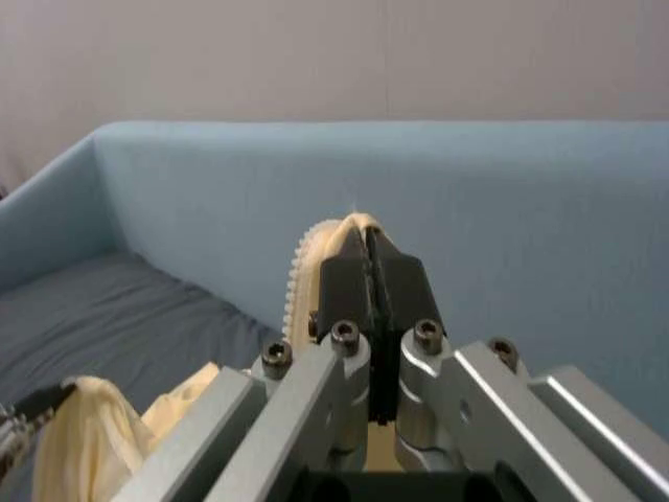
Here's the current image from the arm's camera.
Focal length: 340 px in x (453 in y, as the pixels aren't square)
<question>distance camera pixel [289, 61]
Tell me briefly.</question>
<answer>811 mm from the camera.</answer>
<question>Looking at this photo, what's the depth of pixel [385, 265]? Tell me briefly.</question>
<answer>It's about 121 mm away.</answer>
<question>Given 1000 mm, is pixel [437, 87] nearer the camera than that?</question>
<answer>yes</answer>
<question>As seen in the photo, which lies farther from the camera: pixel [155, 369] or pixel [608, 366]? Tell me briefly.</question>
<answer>Pixel [155, 369] is more distant.</answer>
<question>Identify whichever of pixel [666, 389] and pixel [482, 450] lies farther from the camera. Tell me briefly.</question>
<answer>The more distant is pixel [666, 389].</answer>
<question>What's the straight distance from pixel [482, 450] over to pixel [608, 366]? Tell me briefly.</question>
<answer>The distance is about 550 mm.</answer>
